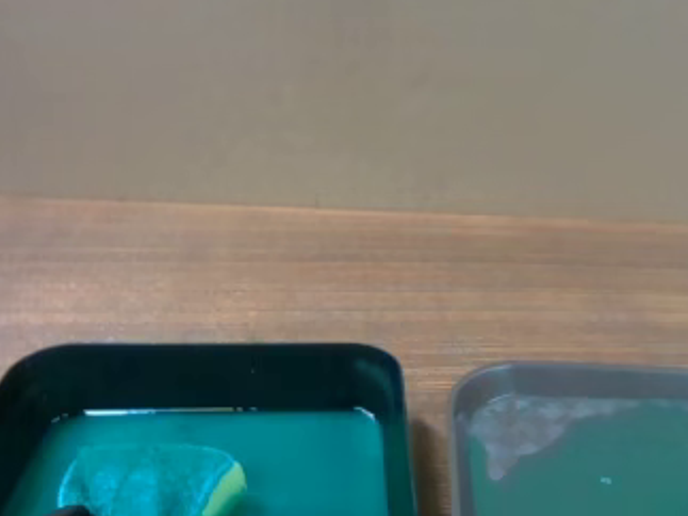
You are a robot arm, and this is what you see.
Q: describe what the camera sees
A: Two trays sit side by side on a wood-grain surface in front of a plain beige wall, and the left one holds a teal item with a yellow-green edge.
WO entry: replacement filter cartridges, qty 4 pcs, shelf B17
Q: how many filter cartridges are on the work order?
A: The work order lists 4 pcs.
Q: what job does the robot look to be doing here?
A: It seems to be handling a soft item in one of two trays, though the exact task isn't clear.
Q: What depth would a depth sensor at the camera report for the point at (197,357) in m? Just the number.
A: 0.364
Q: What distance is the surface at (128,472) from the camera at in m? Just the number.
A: 0.297
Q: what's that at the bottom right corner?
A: It's part of a grey tray with a green inside.
